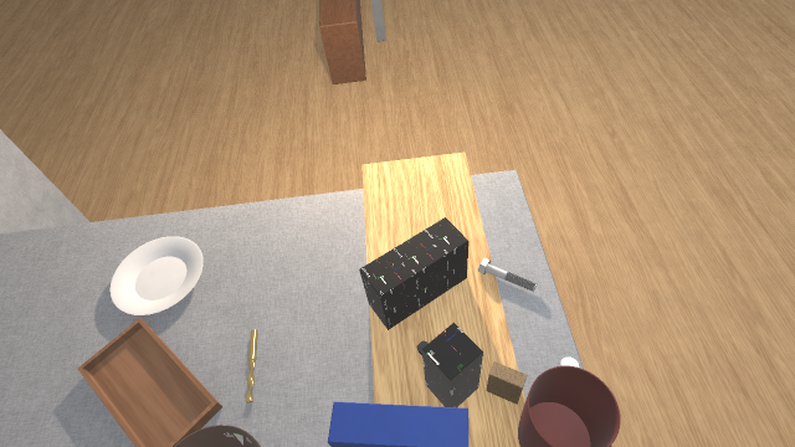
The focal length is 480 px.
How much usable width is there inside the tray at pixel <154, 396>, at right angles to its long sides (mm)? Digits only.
96
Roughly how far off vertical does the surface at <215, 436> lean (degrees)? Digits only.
12
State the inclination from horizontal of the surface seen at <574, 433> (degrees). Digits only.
0
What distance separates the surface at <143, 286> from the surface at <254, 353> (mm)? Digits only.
259
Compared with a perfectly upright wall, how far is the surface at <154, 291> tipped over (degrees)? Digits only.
90
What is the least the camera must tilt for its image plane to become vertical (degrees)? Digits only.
52
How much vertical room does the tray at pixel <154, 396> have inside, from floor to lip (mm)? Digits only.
15
